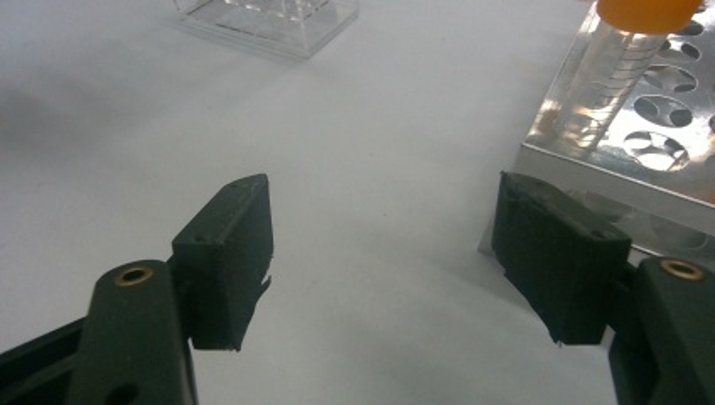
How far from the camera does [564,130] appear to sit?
12.6 centimetres

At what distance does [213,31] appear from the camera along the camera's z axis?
33.4 centimetres

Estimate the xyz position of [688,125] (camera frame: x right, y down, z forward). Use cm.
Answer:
(11.7, -2.7, 12.9)

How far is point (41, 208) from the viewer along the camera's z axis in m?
0.212

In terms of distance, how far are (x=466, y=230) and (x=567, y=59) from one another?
9.0 centimetres

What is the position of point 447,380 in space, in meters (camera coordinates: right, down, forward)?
(0.037, 0.072, 0.148)

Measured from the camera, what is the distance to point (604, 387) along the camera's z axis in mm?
144

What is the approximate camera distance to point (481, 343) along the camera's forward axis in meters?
0.156

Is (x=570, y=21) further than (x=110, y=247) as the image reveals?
Yes

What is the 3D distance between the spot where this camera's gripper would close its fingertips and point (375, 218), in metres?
0.086

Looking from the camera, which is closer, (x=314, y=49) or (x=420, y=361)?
(x=420, y=361)

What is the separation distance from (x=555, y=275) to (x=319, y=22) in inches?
11.85

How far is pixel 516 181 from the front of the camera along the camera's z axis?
0.310 feet

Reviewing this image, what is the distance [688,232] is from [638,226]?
14 mm

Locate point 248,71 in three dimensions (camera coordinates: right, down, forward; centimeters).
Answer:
(-8.6, -10.4, 29.0)

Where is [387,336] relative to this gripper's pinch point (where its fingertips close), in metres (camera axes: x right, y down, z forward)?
(0.004, 0.052, 0.047)

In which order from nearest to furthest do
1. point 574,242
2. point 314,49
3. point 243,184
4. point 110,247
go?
point 574,242 < point 243,184 < point 110,247 < point 314,49

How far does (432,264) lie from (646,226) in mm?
86

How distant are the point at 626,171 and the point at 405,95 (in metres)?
0.170

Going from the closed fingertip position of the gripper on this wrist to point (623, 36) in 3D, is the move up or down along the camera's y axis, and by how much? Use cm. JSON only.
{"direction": "up", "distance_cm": 4.9}

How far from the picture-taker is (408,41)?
1.013 feet

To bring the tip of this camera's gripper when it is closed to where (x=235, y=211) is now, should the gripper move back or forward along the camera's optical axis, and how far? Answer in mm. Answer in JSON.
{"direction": "back", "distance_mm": 31}

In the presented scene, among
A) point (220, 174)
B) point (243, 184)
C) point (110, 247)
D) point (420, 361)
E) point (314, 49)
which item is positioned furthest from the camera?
point (314, 49)

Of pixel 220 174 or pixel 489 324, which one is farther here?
pixel 220 174

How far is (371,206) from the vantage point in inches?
8.02

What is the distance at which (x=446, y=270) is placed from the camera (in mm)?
178

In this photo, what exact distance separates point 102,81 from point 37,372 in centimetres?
30.2
